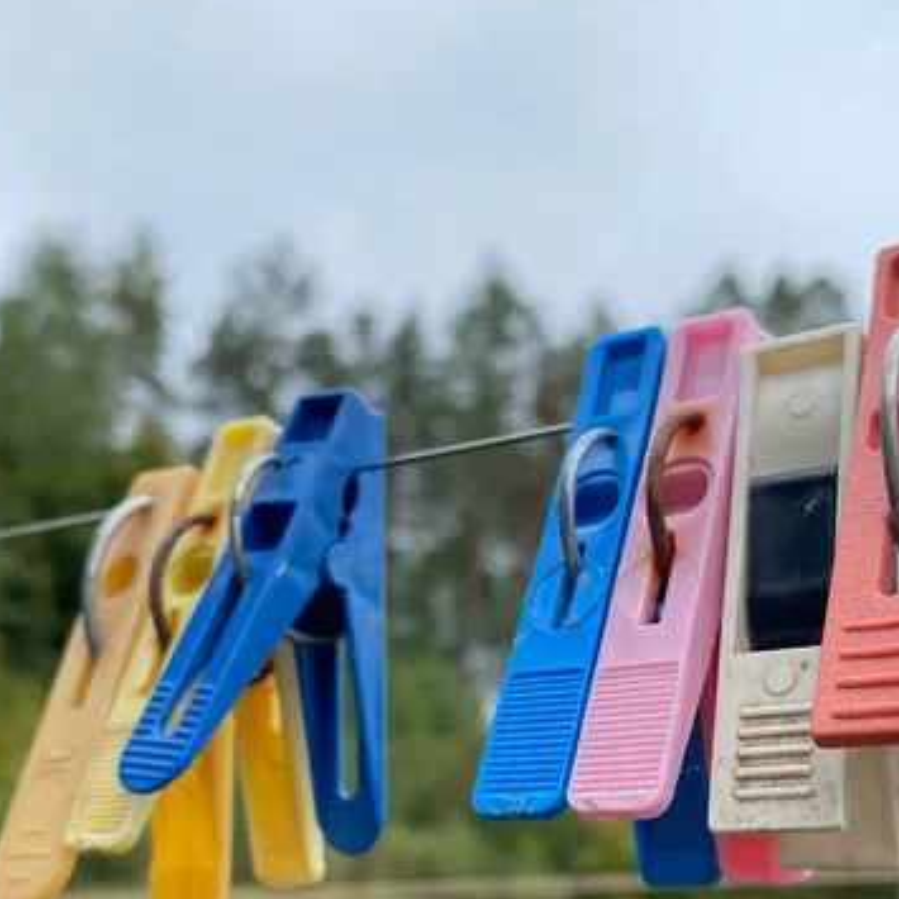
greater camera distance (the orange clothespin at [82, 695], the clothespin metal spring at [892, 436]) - the orange clothespin
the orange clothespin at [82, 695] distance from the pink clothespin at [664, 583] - 11.4 cm
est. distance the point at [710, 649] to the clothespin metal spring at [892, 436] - 4.2 cm
